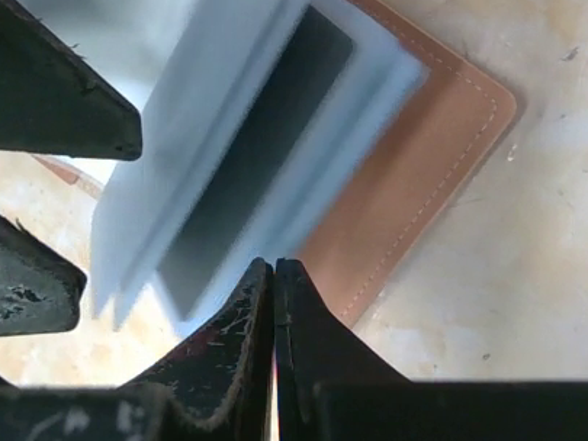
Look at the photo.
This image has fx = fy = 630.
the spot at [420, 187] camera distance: 0.171 meters
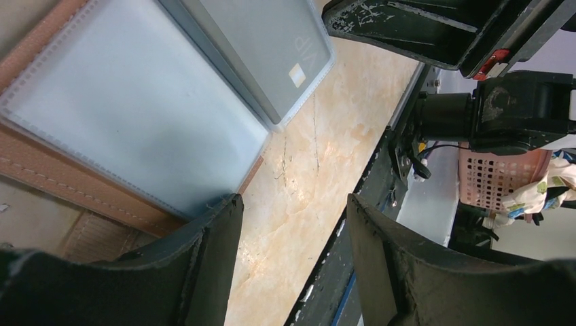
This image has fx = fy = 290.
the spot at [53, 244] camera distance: 0.094 meters
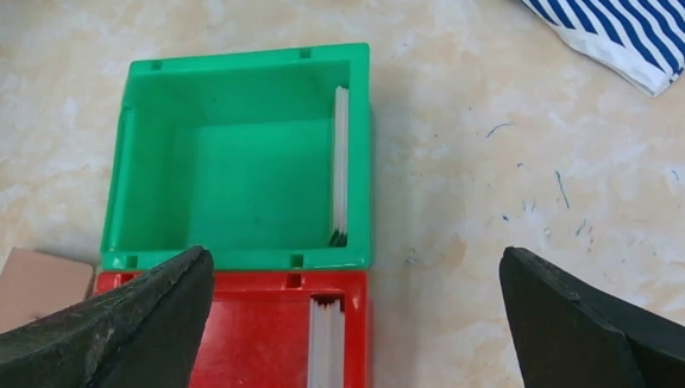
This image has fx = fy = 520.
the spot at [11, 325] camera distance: 0.346 meters
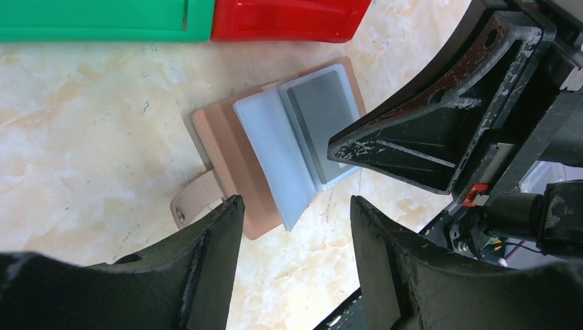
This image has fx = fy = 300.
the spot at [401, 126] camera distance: 0.174 meters
